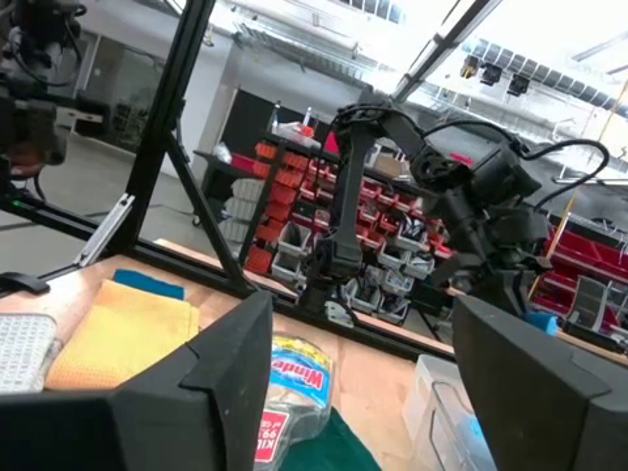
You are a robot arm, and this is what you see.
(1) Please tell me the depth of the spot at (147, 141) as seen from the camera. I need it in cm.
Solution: That's 72.8 cm.
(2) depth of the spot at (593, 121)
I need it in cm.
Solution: About 388.6 cm.
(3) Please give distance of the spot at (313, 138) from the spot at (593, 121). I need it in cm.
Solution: Straight line: 289.9 cm.
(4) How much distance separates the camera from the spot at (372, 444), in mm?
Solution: Close to 477 mm.
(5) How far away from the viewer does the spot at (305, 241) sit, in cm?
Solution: About 261.9 cm from the camera.
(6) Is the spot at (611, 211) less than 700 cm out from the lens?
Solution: Yes
